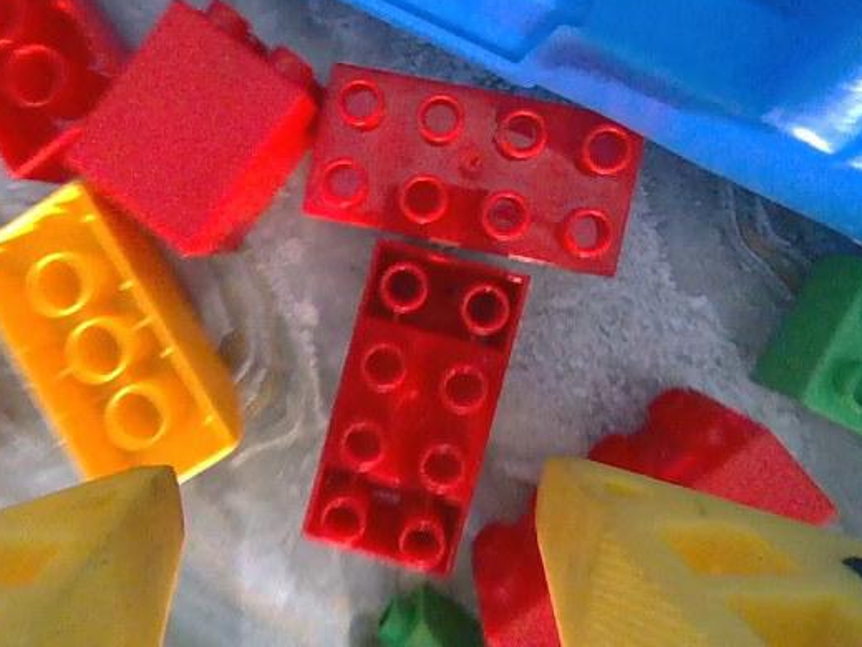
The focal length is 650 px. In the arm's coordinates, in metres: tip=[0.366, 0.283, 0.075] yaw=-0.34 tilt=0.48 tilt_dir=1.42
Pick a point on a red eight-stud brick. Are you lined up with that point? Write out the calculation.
Red eight-stud brick: pixel (421, 398)
Where the gripper would land: (377, 433)
Error right in the image ≈ 0.009 m
Error up in the image ≈ 0.006 m
Image right, in the arm's axes = (cos(yaw), sin(yaw)) = (cos(-0.34), sin(-0.34)) = (0.943, -0.333)
Image up, in the arm's axes = (-sin(yaw), cos(yaw)) = (0.333, 0.943)
Move = error right × image right + error up × image up = 0.009 × (0.943, -0.333) + 0.006 × (0.333, 0.943) = (0.010, 0.003) m
Goal = tip + move = (0.366, 0.283) + (0.010, 0.003) = (0.376, 0.286) m
Length of the move = √(0.010² + 0.003²) = 0.010 m
Lined up (within 0.02 m)? 0.010 < 0.02, so yes
